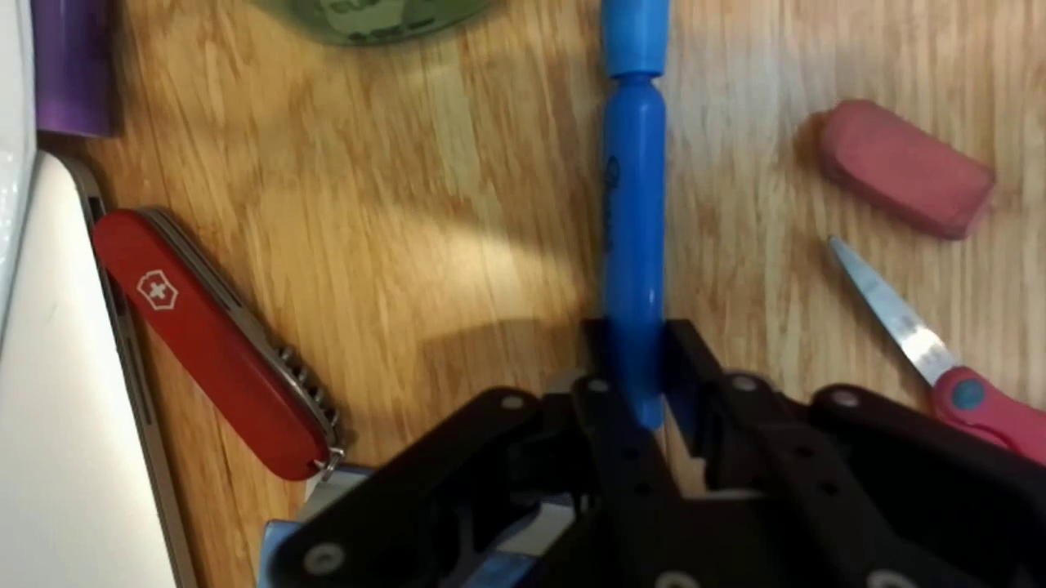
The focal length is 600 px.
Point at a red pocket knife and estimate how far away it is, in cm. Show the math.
Pixel: (212, 344)
Endpoints: (116, 210), (330, 470)
Apparent size = sqrt((330 - 116)^2 + (470 - 210)^2) = 337 px
True size: about 9.1 cm
Depth = focal length * true size / apparent size = 600 * 9.1 / 337 = 16.2 cm
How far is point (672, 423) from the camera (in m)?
0.188
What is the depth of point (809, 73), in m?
0.173
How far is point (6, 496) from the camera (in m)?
0.169
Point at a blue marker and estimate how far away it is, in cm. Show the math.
Pixel: (634, 197)
Endpoints: (605, 216), (665, 216)
Apparent size = 665 - 605 = 60 px
True size: about 1.6 cm
Depth = focal length * true size / apparent size = 600 * 1.6 / 60 = 16.0 cm
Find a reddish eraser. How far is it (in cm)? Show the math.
Pixel: (907, 167)
Endpoints: (823, 125), (978, 213)
Apparent size = sqrt((978 - 823)^2 + (213 - 125)^2) = 178 px
True size: about 5.1 cm
Depth = focal length * true size / apparent size = 600 * 5.1 / 178 = 17.2 cm
